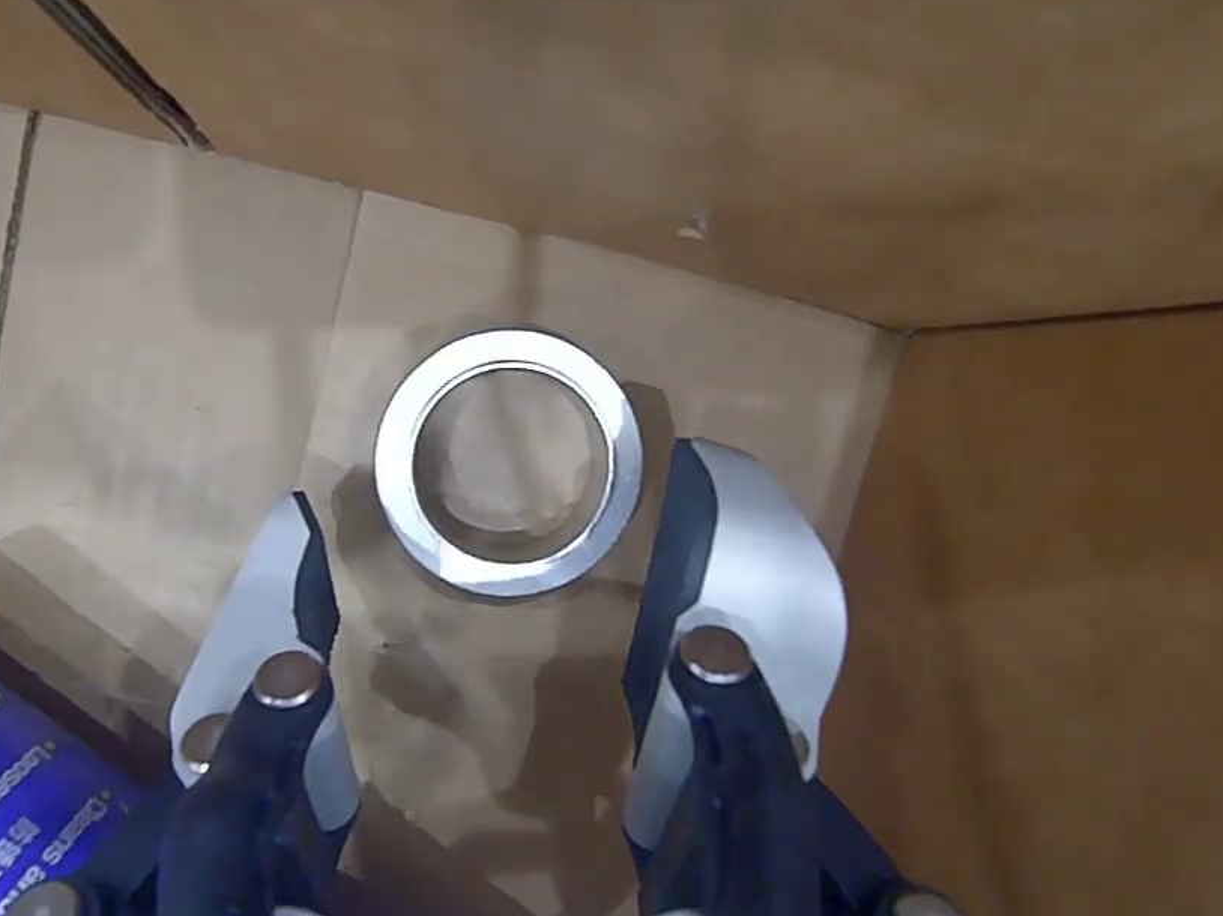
breadth of the round metal flange at x=466, y=359 ... 53 mm
viewer distance to the round metal flange at x=466, y=359 ... 144 mm
